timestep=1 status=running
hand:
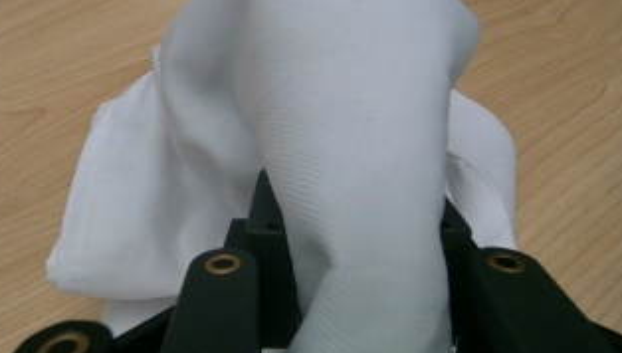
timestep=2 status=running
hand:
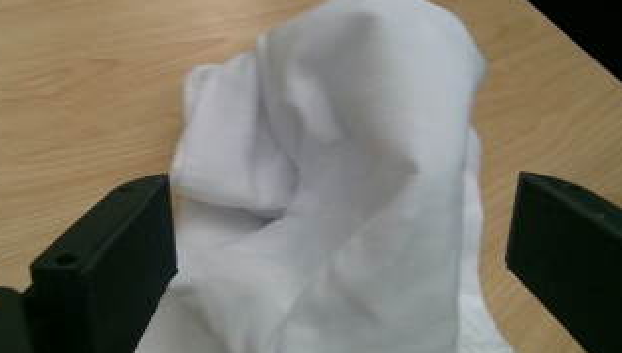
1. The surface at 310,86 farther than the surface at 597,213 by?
0.087 m
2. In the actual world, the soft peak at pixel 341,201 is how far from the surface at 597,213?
0.098 m
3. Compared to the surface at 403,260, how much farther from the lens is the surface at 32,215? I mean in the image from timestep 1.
0.110 m
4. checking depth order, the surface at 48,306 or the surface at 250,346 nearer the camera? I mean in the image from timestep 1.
The surface at 250,346
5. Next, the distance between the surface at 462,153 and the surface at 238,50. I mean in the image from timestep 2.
0.195 m
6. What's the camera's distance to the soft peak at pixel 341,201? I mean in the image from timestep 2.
0.168 m
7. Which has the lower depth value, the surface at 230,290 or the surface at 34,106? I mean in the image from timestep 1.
The surface at 230,290
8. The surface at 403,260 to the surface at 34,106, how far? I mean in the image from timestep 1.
0.211 m
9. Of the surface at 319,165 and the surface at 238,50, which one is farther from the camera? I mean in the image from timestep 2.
The surface at 238,50
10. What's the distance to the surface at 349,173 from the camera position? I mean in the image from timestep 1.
0.070 m
